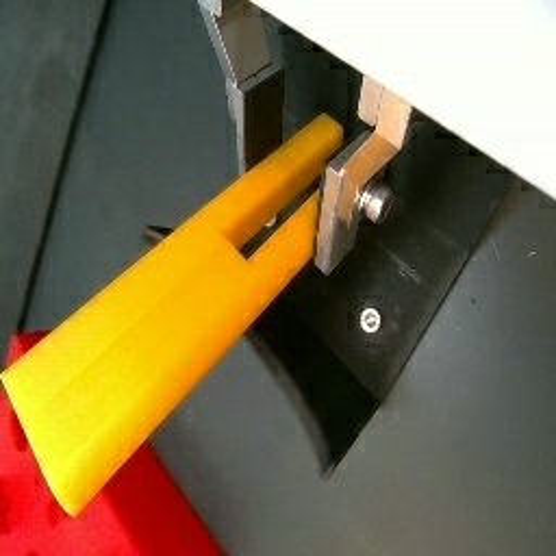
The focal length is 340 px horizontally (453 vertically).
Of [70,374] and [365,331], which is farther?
[365,331]

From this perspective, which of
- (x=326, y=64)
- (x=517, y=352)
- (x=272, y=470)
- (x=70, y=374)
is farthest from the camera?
(x=272, y=470)

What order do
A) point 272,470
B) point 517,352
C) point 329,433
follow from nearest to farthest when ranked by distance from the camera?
1. point 329,433
2. point 517,352
3. point 272,470

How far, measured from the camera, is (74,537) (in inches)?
9.71

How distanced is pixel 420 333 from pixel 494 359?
0.033 m

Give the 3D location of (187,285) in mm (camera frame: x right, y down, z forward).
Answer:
(-29, 1, 119)

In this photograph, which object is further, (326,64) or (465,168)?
(326,64)

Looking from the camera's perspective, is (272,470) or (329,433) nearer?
(329,433)

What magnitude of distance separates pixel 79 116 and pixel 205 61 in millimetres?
159

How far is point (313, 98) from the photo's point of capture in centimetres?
18.8

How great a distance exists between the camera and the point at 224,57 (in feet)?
0.421

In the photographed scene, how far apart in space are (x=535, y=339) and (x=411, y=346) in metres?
0.052

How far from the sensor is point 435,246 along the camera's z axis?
164 millimetres

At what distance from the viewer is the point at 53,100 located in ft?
1.026

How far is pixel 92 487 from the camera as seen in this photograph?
91 mm

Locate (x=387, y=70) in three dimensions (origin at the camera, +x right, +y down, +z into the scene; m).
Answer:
(0.026, -0.036, 0.076)

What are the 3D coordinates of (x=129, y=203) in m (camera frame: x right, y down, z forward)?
(-0.122, -0.050, 0.291)

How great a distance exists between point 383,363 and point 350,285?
35mm

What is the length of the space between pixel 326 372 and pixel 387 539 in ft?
0.266

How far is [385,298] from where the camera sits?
176mm

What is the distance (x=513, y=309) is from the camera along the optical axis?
0.154m

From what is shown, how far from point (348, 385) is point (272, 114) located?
10.4 centimetres

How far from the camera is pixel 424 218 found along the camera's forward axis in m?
0.165
